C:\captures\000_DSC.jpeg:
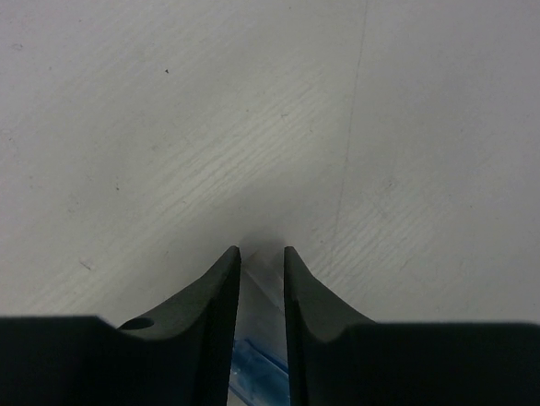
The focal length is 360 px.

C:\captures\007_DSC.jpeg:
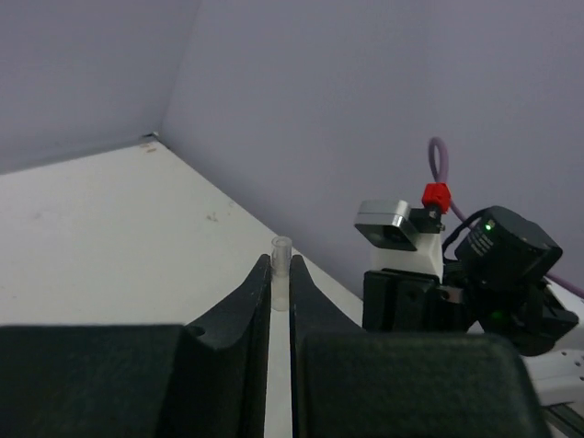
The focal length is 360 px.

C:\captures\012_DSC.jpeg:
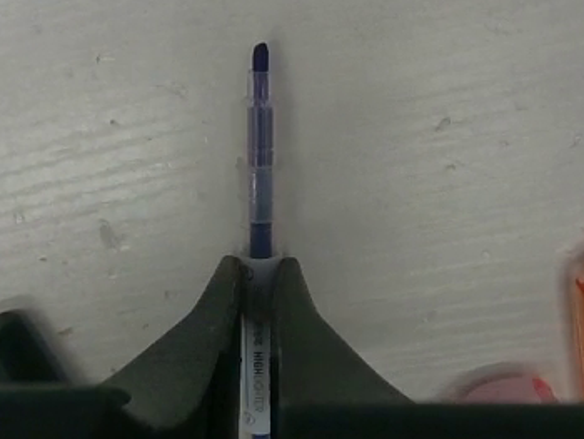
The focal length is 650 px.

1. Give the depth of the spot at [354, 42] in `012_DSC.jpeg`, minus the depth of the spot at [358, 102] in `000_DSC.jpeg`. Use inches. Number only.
-0.8
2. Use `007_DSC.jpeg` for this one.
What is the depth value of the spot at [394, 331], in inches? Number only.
10.1
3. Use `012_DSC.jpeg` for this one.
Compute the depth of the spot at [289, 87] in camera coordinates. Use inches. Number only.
5.3
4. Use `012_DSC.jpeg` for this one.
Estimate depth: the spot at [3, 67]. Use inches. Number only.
5.2
